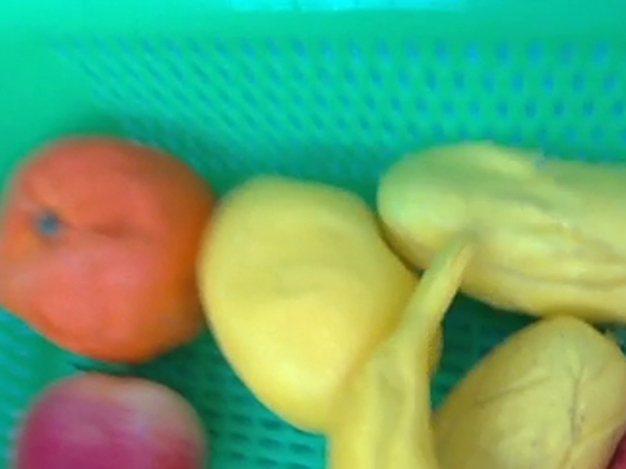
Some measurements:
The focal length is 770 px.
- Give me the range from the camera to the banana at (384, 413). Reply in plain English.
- The depth of the banana at (384, 413) is 17.2 cm.
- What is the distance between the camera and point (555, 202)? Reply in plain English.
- From the lens, point (555, 202) is about 20.1 cm away.
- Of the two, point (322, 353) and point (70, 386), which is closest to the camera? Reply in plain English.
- Comparing point (322, 353) with point (70, 386), the nearer to the camera is point (322, 353).
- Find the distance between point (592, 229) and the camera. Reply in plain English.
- The distance from the camera to point (592, 229) is 19.8 cm.
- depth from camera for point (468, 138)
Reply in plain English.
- The camera sees point (468, 138) at a depth of 21.9 cm.
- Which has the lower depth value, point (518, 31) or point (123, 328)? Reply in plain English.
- Depth-wise, of point (518, 31) and point (123, 328), the nearer is point (518, 31).
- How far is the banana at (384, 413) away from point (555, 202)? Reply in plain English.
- Taking depth into account, the banana at (384, 413) and point (555, 202) are 7.3 cm apart.
